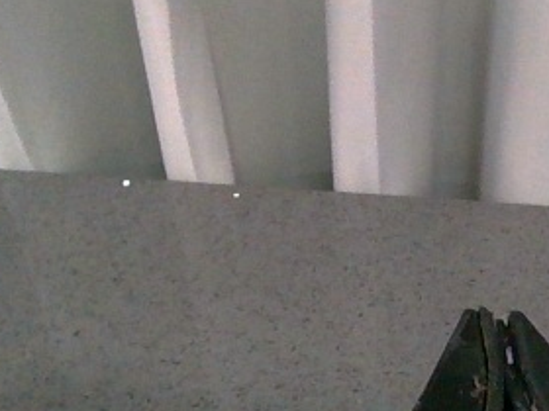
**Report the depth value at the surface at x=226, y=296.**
around 48.2 cm

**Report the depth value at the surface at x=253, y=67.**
around 54.0 cm

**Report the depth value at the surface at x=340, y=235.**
around 52.0 cm

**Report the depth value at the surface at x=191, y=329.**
around 46.1 cm

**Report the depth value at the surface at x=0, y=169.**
around 62.6 cm

